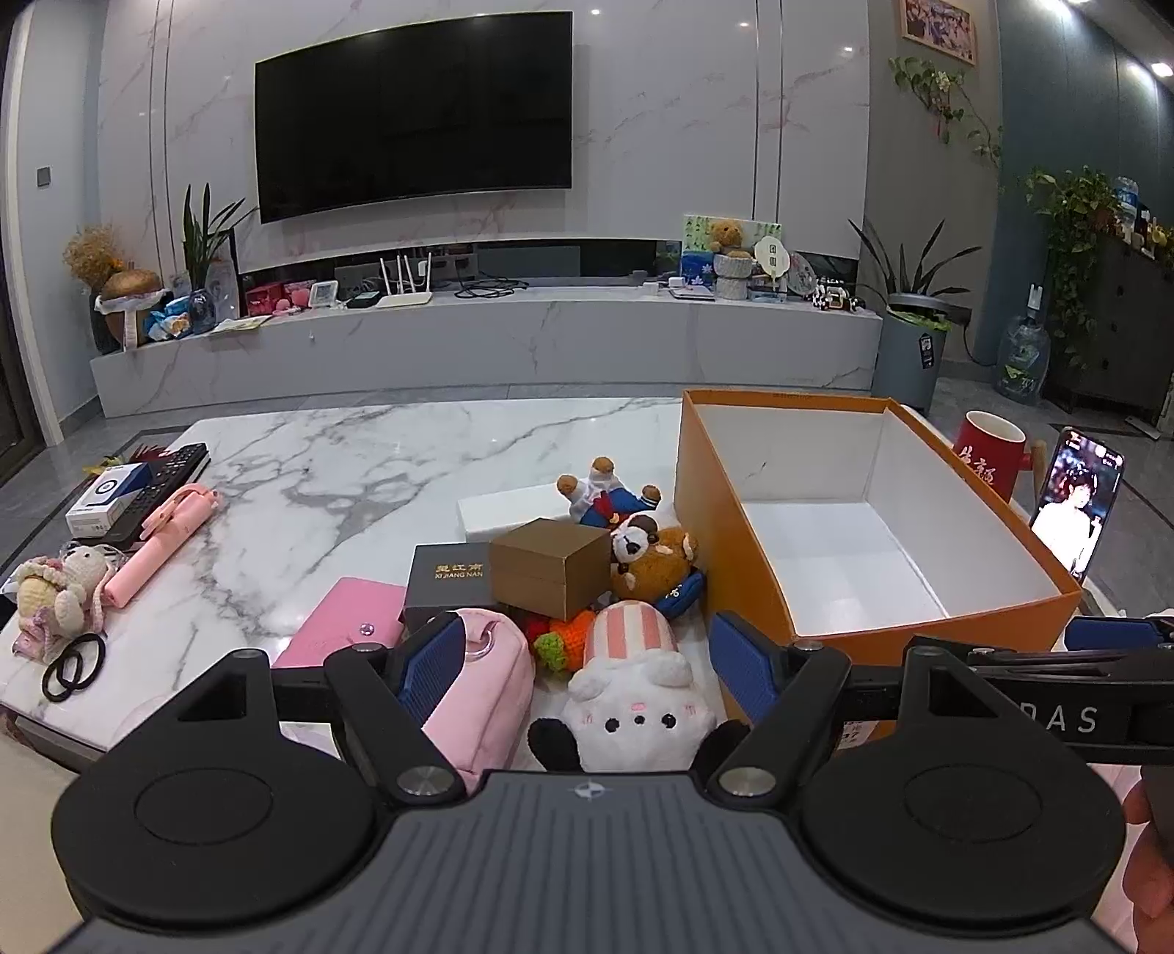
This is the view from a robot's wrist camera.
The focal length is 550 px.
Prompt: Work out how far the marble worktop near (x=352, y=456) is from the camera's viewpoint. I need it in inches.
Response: ~24 inches

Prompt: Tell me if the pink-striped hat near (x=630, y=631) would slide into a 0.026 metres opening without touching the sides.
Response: no

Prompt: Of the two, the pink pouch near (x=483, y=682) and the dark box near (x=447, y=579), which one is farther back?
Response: the dark box

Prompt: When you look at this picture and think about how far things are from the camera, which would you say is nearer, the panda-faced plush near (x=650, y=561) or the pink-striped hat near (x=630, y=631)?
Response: the pink-striped hat

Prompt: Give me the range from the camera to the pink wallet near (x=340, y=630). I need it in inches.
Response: ~14 inches

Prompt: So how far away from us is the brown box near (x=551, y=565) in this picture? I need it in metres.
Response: ~0.32 metres

